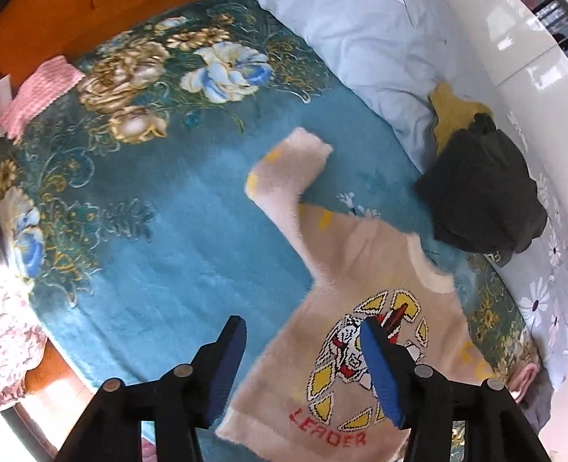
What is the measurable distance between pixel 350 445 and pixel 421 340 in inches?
9.17

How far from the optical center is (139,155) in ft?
1.183

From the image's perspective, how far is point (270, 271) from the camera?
37.6cm

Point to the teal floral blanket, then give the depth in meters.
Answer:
(137, 227), 0.337 meters

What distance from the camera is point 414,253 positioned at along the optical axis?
42.9cm

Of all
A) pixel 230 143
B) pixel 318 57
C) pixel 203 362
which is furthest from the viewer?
pixel 318 57

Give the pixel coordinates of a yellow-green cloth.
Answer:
(450, 110)

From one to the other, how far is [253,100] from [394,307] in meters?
0.452

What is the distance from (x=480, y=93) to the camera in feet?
1.826

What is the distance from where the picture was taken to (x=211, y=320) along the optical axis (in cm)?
33.5

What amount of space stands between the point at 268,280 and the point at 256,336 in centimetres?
8.5

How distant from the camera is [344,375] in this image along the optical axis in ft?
1.122

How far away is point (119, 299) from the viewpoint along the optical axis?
1.001 ft

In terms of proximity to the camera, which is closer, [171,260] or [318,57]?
[171,260]

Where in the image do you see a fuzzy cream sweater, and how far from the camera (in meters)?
(338, 361), 0.348 meters

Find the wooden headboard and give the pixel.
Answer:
[87, 6]

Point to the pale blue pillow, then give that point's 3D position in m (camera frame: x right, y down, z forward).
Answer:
(363, 31), at (0.172, -0.464, 0.439)

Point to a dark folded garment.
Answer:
[484, 194]

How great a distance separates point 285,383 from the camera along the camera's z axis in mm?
319

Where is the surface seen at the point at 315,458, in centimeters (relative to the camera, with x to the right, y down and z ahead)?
(4.5, 36.0, 28.7)

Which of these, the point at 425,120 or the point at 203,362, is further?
the point at 425,120

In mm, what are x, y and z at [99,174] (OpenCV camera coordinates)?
(-302, -97, 334)

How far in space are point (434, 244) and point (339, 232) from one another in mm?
251
